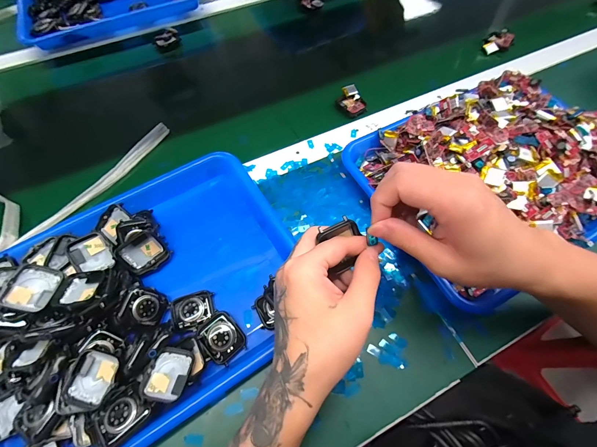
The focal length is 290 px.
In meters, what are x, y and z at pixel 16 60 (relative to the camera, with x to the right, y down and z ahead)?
(-0.493, -0.286, 0.503)

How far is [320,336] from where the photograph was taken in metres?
0.187

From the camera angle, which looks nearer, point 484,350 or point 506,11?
point 484,350

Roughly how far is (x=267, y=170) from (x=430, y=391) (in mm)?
313

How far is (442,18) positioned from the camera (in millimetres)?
1370

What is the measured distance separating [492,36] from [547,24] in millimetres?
329

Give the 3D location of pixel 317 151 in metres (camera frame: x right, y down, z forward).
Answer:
(0.027, -0.103, 0.410)

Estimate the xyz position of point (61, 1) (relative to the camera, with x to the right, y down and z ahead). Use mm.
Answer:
(-446, -419, 540)

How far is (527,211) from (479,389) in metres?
0.240

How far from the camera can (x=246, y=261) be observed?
336 mm

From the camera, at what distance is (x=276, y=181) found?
38.6 cm

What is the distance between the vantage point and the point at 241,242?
0.347 meters

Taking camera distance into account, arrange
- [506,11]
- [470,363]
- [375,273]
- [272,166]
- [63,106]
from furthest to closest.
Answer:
[63,106], [506,11], [272,166], [470,363], [375,273]

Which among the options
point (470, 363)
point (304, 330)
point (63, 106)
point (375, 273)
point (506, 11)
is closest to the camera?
point (304, 330)

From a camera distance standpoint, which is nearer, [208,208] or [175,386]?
[175,386]

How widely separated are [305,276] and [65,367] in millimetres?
233

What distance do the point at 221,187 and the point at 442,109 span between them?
0.318m

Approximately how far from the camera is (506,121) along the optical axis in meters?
0.341

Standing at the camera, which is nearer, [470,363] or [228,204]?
[470,363]

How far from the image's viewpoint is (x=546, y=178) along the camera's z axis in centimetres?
31.9

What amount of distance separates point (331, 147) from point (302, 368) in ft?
1.006

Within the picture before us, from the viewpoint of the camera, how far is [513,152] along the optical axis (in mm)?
325

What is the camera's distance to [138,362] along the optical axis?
0.253 meters
